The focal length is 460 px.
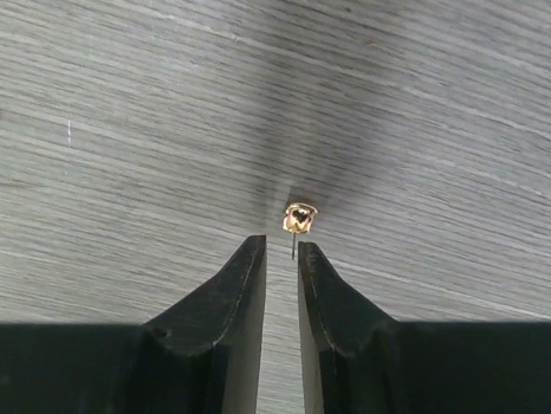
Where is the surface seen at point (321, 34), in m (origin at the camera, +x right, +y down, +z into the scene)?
(0.012, -0.044, 0.118)

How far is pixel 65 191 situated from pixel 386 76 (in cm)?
10.8

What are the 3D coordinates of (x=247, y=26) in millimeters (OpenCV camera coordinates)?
(-7, -46, 118)

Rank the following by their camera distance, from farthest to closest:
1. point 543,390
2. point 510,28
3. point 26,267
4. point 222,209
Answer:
point 26,267 > point 222,209 > point 510,28 > point 543,390

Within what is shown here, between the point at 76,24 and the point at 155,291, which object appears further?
the point at 155,291

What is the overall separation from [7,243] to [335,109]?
129 millimetres

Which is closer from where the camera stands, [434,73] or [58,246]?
[434,73]

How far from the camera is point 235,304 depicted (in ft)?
0.30

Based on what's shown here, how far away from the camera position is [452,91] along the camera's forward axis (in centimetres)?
12.5

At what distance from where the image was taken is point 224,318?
0.08 metres

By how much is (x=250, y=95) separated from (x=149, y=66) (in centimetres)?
2.8

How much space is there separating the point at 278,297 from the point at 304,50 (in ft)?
0.32

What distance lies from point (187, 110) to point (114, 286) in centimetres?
8.6

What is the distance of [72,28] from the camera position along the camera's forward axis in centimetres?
12.1

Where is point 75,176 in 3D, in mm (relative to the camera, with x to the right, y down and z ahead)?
(-65, -10, 151)

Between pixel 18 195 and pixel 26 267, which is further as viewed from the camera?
pixel 26 267

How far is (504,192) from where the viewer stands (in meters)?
0.14

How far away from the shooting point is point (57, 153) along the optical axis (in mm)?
145

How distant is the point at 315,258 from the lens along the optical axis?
12.1cm

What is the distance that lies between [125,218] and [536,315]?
160 mm

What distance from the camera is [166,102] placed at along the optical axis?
0.13 metres

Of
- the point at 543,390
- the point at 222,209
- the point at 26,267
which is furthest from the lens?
the point at 26,267

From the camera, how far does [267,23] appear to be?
117 millimetres
